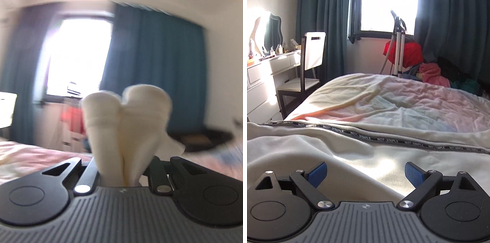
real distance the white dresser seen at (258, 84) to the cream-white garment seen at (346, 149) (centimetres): 102.8
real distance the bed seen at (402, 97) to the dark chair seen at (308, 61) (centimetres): 101.5
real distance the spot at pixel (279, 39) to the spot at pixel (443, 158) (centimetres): 183.2
